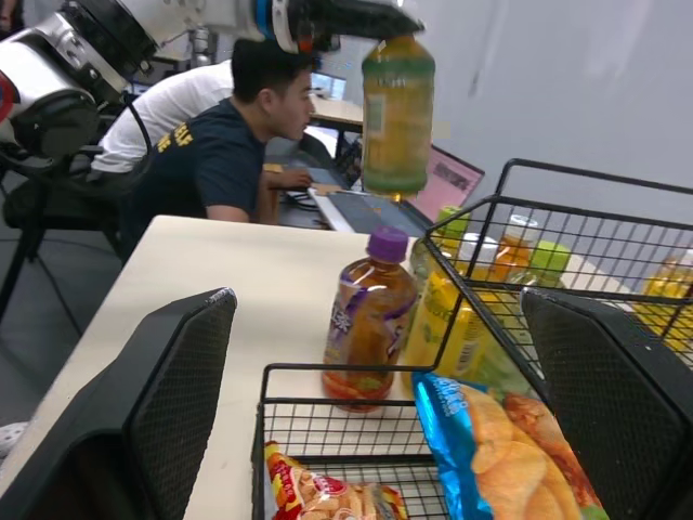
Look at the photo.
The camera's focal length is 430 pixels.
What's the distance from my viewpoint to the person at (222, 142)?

899 millimeters

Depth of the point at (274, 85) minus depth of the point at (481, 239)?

642 millimeters

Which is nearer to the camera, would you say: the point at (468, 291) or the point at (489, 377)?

the point at (468, 291)

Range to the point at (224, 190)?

876 millimeters

